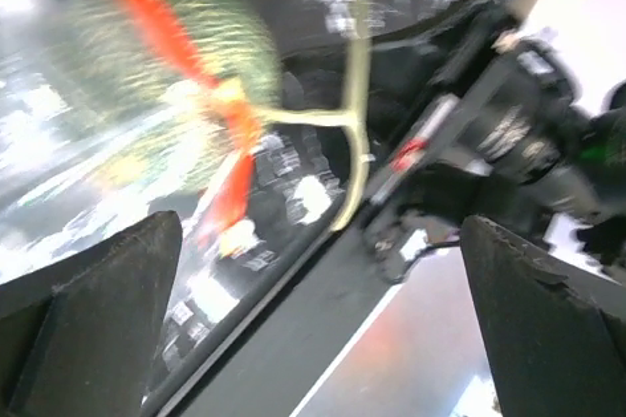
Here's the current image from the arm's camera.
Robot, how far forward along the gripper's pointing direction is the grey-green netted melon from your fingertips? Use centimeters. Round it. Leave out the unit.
16
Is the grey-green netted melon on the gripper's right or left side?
left
